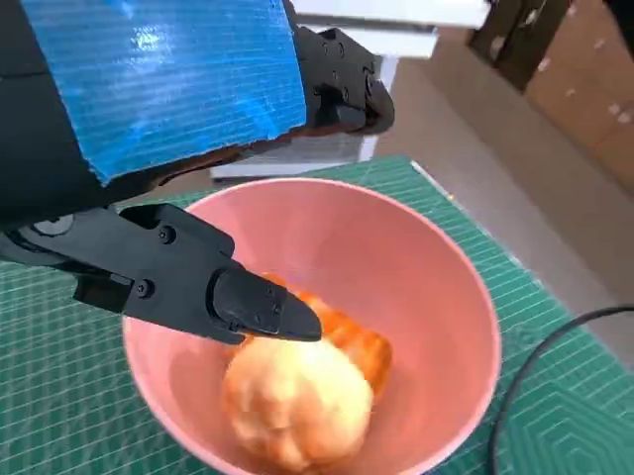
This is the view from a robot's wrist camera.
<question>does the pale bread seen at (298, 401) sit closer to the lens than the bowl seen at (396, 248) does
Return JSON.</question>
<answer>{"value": true}</answer>
